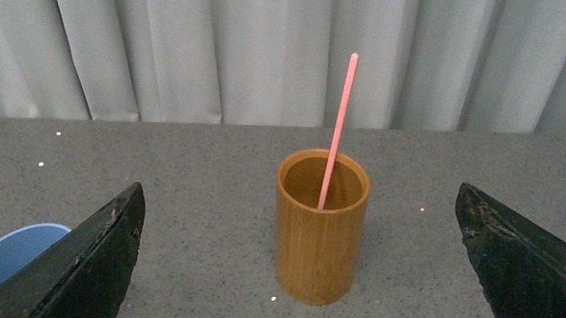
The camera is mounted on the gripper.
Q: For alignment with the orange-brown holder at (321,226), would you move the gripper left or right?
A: right
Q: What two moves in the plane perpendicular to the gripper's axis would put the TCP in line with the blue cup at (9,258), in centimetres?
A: 21.7 cm left, 19.4 cm down
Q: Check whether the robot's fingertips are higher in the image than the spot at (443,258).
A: yes
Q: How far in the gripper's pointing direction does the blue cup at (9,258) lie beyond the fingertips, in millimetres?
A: about 130 mm
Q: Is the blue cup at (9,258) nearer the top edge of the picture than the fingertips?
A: no
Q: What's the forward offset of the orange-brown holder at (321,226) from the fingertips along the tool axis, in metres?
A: about 0.143 m
